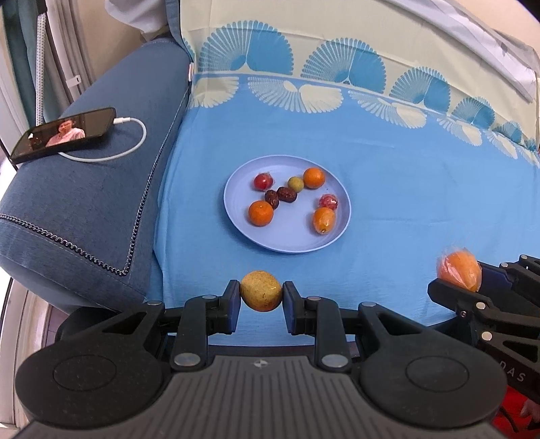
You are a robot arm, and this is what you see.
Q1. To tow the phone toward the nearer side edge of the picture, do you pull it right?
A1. No

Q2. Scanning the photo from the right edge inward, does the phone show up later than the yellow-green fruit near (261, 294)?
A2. Yes

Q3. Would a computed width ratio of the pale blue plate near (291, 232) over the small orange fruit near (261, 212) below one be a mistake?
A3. Yes

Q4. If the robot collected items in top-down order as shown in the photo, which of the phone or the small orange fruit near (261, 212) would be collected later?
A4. The small orange fruit

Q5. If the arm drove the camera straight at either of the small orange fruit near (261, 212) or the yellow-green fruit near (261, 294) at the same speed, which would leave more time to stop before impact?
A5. The small orange fruit

